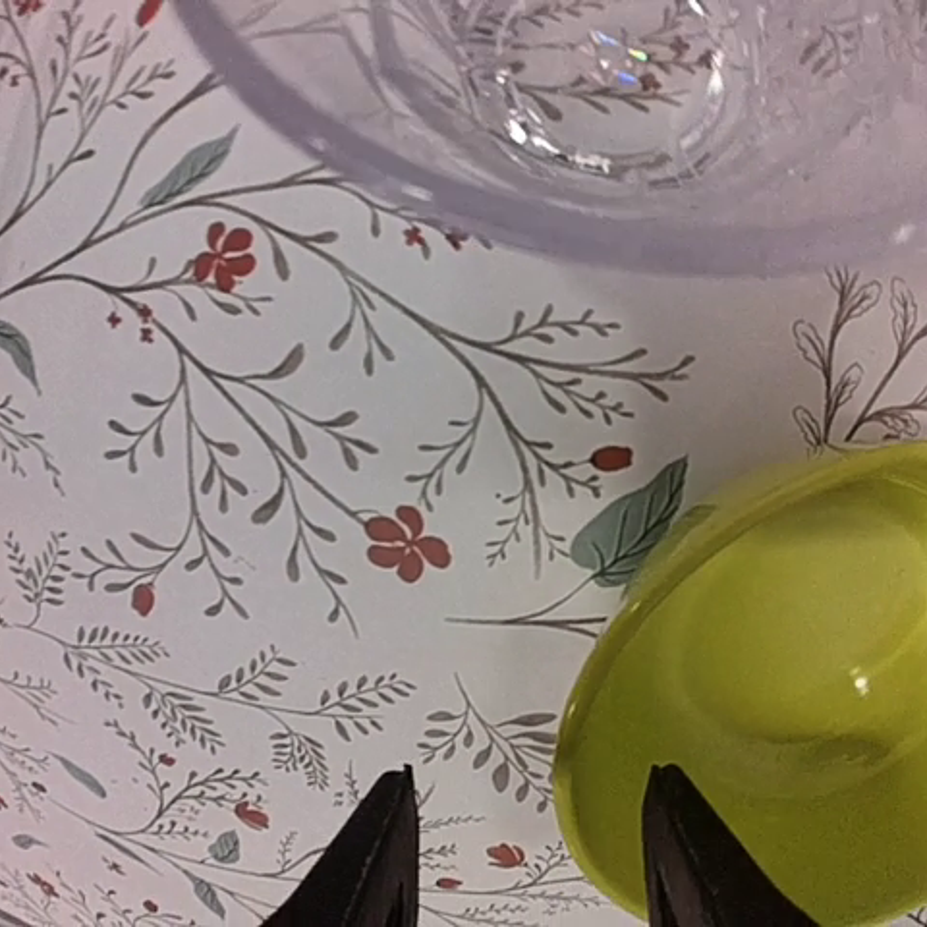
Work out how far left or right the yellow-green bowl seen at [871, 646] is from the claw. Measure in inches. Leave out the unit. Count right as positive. 3.2
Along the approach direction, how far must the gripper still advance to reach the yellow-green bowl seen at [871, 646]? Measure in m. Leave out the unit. 0.041
